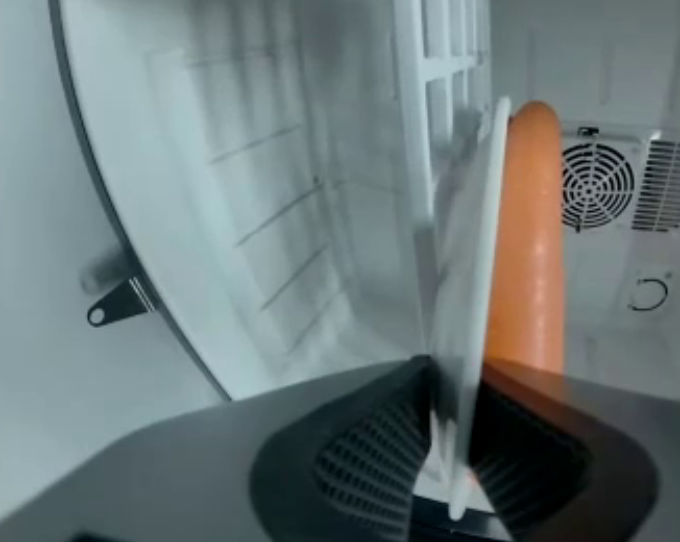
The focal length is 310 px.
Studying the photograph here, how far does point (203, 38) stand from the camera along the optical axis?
0.562 feet

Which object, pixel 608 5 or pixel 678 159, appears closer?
pixel 608 5

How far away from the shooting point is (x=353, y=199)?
33.2 cm

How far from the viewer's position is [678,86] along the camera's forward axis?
0.115 meters

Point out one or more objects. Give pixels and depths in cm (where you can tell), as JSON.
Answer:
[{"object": "food", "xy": [526, 253]}, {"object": "plate", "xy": [457, 274]}, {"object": "shelf", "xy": [434, 23], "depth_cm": 6.9}, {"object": "fan vent", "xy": [599, 182], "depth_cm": 19.2}]

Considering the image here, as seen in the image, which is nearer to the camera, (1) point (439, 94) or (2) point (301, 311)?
(1) point (439, 94)

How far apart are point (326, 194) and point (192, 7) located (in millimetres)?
201

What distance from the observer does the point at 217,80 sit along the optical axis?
191 mm

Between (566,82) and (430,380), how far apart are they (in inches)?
8.97

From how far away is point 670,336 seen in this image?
219 mm

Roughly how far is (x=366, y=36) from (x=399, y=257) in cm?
23.1

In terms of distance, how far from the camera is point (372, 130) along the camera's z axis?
27.5 centimetres

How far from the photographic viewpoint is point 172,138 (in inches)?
7.17

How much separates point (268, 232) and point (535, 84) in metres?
0.245

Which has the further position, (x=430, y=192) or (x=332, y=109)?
(x=332, y=109)

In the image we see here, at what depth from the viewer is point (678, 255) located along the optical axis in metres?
0.187

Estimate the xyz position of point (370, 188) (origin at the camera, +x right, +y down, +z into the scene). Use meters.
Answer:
(0.029, -0.083, 0.316)

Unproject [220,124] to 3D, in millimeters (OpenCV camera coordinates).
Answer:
(-86, -95, 205)
